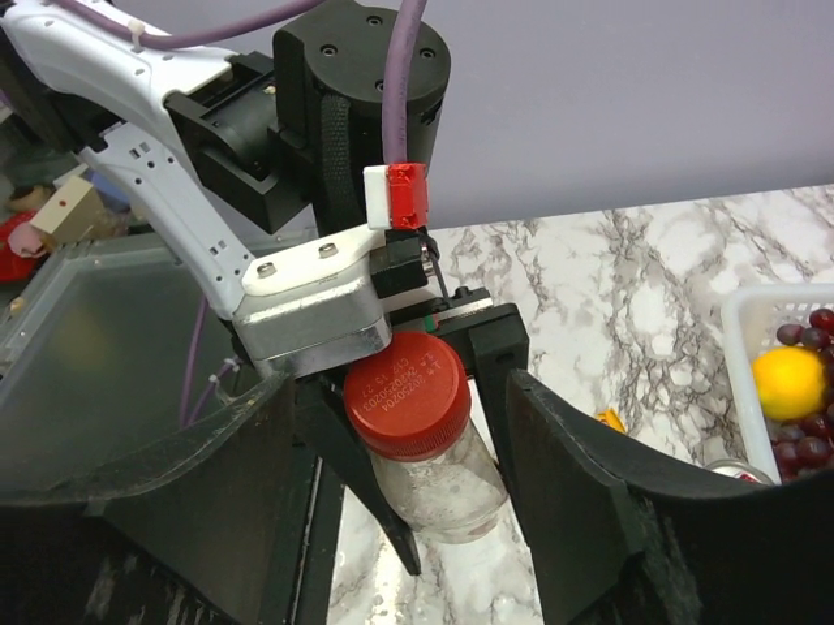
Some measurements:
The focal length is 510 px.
jaw tip to the short bottle seen at x=407, y=393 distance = 0.01 m.
